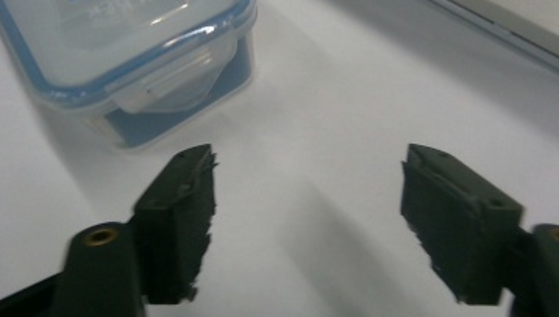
Camera-to-container near (117, 42) range?
Answer:
Approximately 0.121 metres.
Is the spot at (16, 180) set back farther from the camera than the spot at (475, 24)?
Answer:
No.
I want to know how far the spot at (67, 21) is from the camera.
Answer:
Approximately 0.127 metres.
What's the distance from my viewpoint to the spot at (258, 146)?
Answer:
Approximately 0.159 metres.
How far into the scene is the spot at (544, 210), counting from the camera?
Answer:
Approximately 0.139 metres.
Let me know the depth of the spot at (336, 75).
Answer:
Approximately 0.176 metres.
Taking depth into account, what's the distance between the spot at (67, 21) and the container near (117, 42)?
Answer:
Approximately 0.026 metres.
If you measured straight from the spot at (324, 39) to the spot at (475, 24) with a ruler, what would you get?
Answer:
Approximately 0.085 metres.
